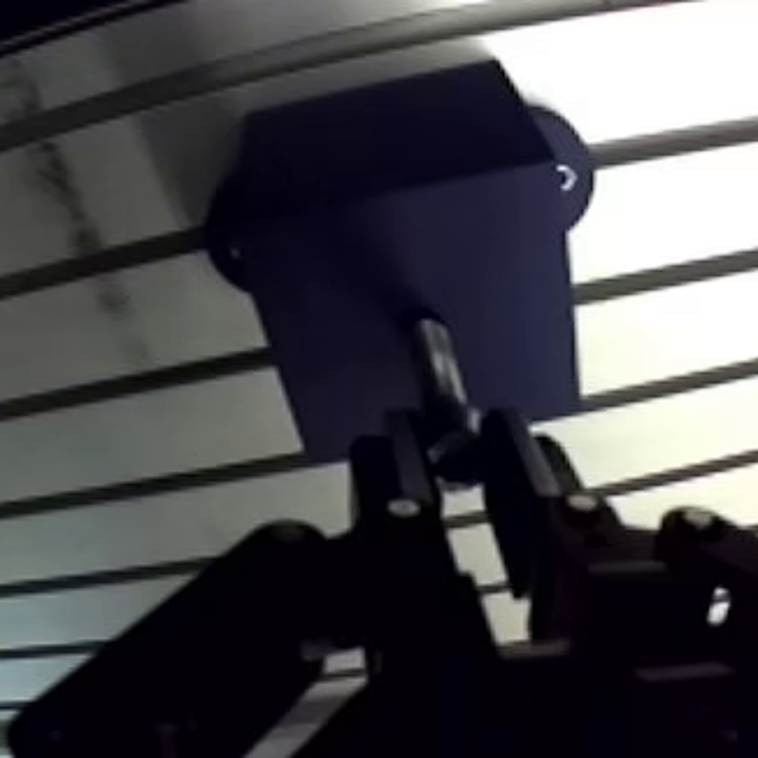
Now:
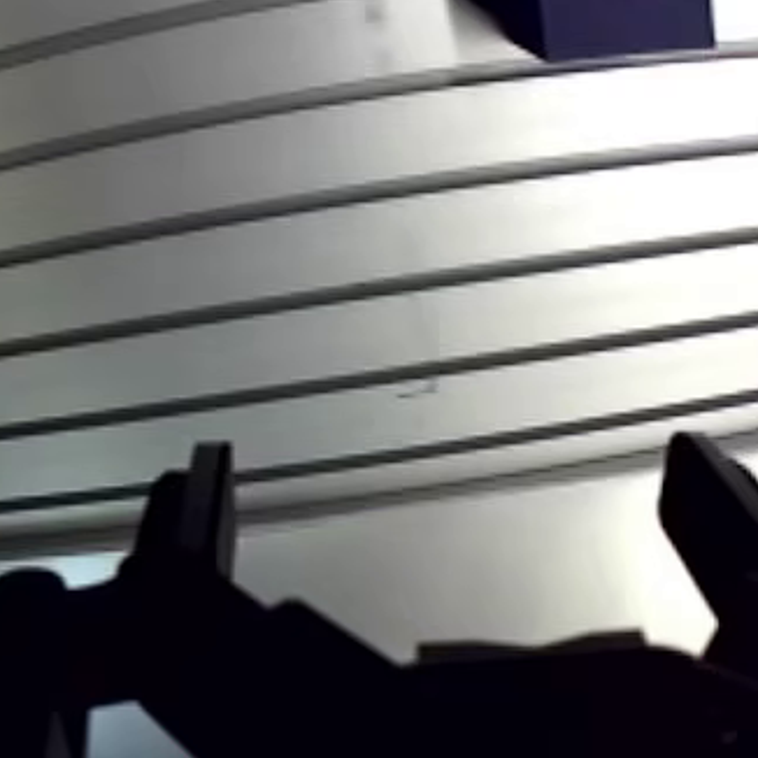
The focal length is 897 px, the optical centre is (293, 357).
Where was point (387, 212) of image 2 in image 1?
[188, 501]
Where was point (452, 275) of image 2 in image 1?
hidden
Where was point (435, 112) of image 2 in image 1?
[220, 407]
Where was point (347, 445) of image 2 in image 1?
hidden
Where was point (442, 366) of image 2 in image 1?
hidden
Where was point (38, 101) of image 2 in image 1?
out of view
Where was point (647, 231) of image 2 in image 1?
hidden
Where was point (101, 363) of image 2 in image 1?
out of view
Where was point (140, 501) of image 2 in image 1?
[8, 709]
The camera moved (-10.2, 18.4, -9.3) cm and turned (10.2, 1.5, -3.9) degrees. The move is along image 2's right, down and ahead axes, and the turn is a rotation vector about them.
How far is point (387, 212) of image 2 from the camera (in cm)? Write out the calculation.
Match in image 1: (188, 501)
Lens distortion: small
Corrected for the turn = (188, 501) rotated by (-10.2, -1.5, 3.9) degrees = (143, 663)
Shift in y = 663 − 212 = 451 px
Pixels from centre = 663 − 357 = 306 px
Depth = (focal length × move down − pixels from centre × move ahead) ÷ shift = (897 × 18.4 − 306 × (-9.3)) ÷ 451 = (16504.8 − (-2845.8)) ÷ 451 = 19350.6 ÷ 451 = 42.9 cm
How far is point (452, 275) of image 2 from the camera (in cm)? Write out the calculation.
Match in image 1: hidden, so can't triangulate
Estimated depth ≈ 44.6 cm
